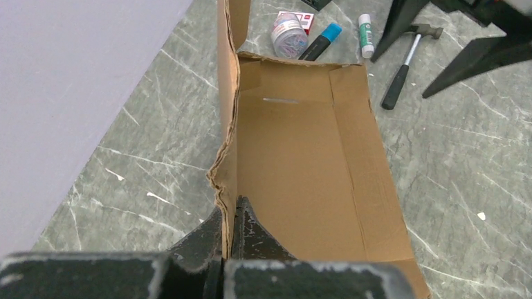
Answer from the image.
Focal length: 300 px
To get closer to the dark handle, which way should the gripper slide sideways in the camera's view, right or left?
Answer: right
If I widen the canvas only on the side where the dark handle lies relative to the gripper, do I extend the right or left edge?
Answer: right
